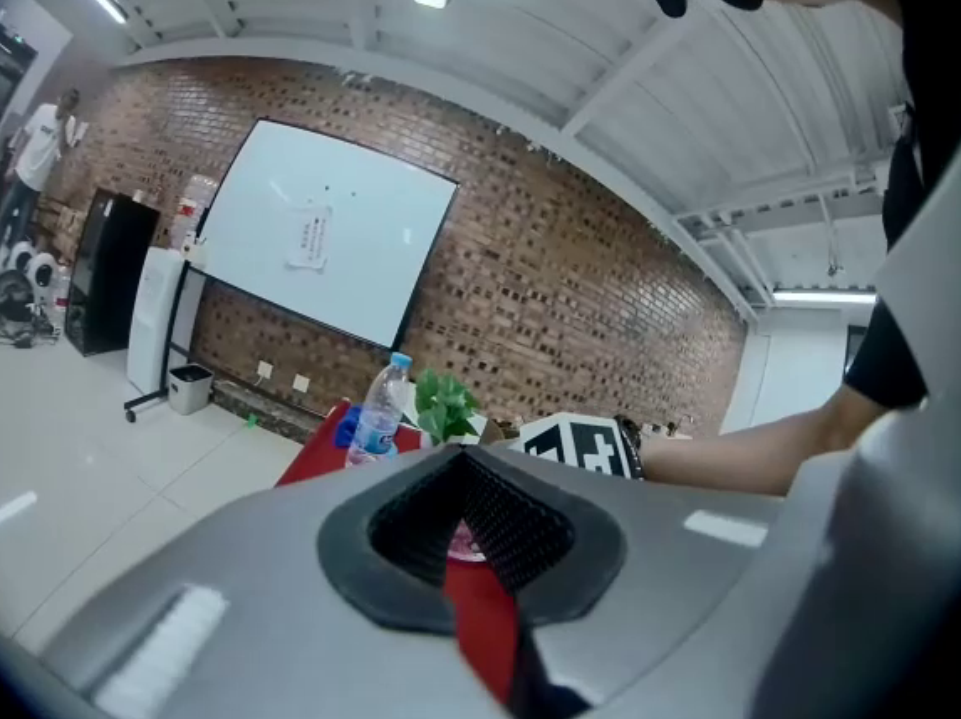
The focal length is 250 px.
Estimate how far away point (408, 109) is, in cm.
139.1
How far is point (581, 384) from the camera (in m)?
1.727
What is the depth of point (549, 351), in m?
1.658
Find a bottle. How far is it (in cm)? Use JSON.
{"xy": [383, 409], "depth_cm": 37.9}
